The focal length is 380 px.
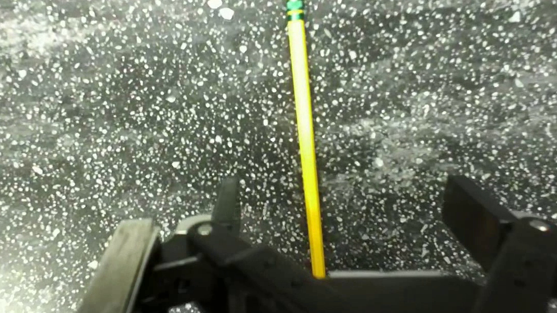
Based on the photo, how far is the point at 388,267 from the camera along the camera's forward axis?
22.4cm

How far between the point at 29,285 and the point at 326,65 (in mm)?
209

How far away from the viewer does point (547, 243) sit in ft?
0.36

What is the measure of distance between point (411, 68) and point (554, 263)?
11.9cm

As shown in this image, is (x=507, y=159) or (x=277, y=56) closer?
(x=277, y=56)

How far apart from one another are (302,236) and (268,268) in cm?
12.8

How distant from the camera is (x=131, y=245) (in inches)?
4.08

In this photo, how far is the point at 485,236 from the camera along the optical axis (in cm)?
13.3

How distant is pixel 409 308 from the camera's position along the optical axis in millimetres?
86

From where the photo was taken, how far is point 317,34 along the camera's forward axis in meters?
0.18

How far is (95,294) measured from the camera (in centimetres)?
8.7

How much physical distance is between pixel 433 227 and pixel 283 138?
102mm

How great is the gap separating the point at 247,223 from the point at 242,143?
0.05 m

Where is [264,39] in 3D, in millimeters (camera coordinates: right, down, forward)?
(-7, -57, 182)

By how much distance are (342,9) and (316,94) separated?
42 mm

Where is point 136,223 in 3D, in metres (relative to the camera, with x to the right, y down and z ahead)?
(-0.043, 0.020, 0.115)

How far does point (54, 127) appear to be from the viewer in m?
0.19

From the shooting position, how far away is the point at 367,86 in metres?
0.19

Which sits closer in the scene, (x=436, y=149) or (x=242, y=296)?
(x=242, y=296)

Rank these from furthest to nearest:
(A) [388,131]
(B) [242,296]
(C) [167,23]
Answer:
1. (A) [388,131]
2. (C) [167,23]
3. (B) [242,296]

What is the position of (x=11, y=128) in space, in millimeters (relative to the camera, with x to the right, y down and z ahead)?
(-136, -14, 191)

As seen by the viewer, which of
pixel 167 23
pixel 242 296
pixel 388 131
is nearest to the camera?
pixel 242 296

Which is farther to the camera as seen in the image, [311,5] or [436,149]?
[436,149]
